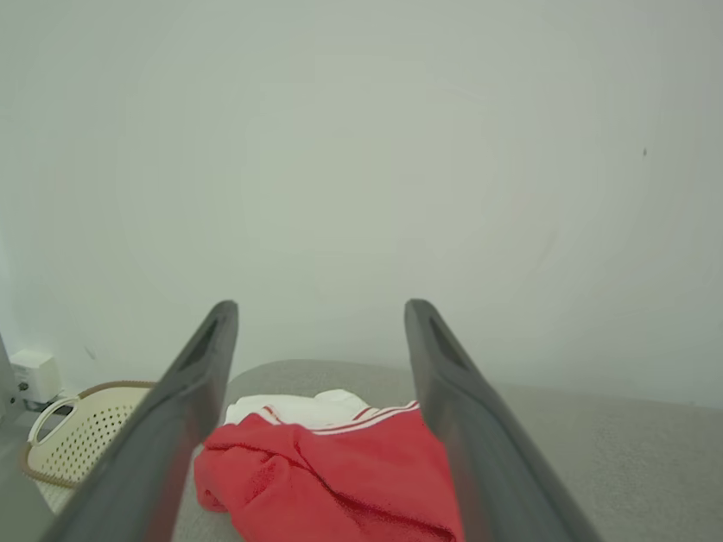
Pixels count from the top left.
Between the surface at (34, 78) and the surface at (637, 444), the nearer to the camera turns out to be the surface at (637, 444).
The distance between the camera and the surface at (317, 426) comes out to 33.4 centimetres.
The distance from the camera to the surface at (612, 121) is 49.4 centimetres.
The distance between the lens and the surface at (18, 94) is 58.9 centimetres.
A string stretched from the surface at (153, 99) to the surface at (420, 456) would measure 56.5 centimetres.
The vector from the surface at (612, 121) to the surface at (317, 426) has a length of 45.7 centimetres.
